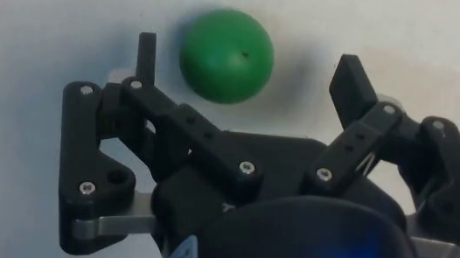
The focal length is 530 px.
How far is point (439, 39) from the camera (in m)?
0.265
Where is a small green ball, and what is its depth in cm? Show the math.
Pixel: (227, 48)
Edge pixels: (180, 56), (273, 56)
Span in the image = 273 - 180 = 93 px
Physical span ≈ 4.1 cm
Depth = focal length × physical span / span in the image = 530 × 4.1 / 93 = 23.4 cm
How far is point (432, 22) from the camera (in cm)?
25.9
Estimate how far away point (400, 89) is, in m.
0.284
